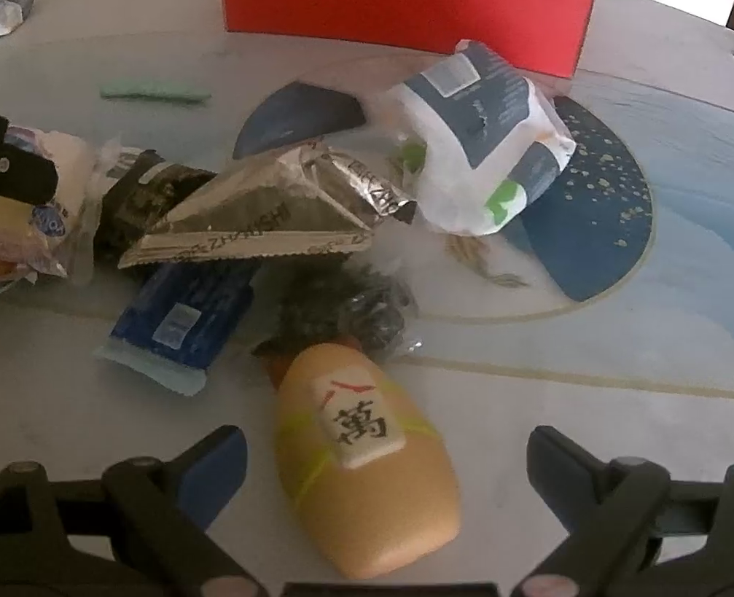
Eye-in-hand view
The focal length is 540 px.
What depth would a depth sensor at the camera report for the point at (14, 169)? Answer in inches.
Approximately 6.6 inches

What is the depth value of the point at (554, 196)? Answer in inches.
Approximately 10.5 inches

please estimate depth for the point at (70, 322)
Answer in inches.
Approximately 8.2 inches

